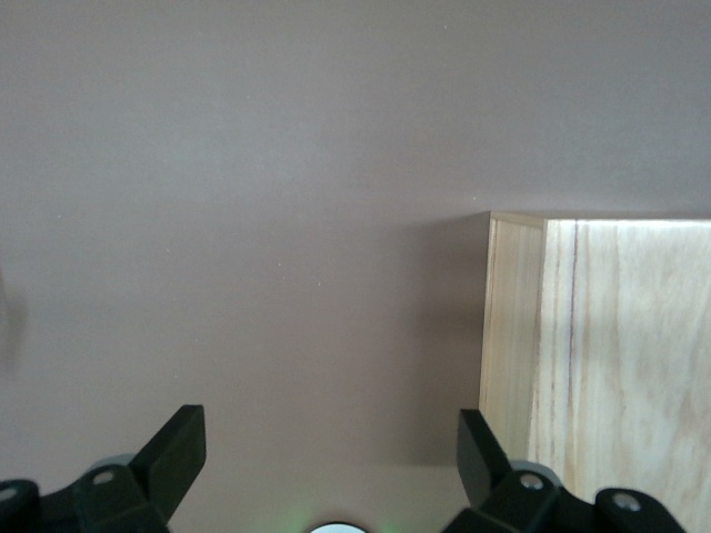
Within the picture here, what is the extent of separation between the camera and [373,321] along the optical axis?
0.653 metres

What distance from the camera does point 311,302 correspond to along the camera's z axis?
2.140 feet

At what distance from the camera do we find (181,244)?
25.37 inches

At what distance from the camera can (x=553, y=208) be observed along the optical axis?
0.616 meters

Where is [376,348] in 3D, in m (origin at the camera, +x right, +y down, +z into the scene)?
(0.026, 0.118, 0.660)

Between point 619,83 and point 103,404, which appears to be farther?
point 103,404

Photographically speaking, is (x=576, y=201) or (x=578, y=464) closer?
(x=578, y=464)

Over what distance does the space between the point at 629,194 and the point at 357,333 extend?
44.1 centimetres

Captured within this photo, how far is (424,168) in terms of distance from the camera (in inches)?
24.14

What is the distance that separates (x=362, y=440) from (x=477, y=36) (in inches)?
24.39

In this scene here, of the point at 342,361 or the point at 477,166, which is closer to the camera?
the point at 477,166

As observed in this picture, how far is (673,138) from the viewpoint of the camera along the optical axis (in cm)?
59.4

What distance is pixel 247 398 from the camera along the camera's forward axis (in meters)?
0.682

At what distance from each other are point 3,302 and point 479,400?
2.492 ft

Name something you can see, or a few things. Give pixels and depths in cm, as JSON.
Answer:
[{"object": "box", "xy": [600, 355], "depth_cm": 43.2}]

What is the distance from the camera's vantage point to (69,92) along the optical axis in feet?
2.009

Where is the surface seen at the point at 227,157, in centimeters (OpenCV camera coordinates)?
(-19.0, -16.5, 62.0)

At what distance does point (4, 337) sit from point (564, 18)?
957 mm
